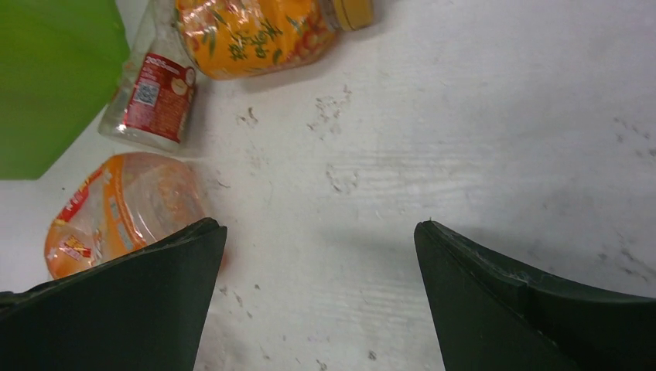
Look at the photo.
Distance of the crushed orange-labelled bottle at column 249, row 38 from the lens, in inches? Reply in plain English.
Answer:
About 7.9 in from the camera.
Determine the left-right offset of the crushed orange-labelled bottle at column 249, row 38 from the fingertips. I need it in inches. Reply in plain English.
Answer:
Should be 1.7 in left.
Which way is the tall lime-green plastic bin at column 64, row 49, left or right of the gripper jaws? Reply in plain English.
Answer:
The tall lime-green plastic bin? left.
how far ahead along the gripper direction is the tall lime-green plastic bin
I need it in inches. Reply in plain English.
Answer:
Close to 7.2 in.
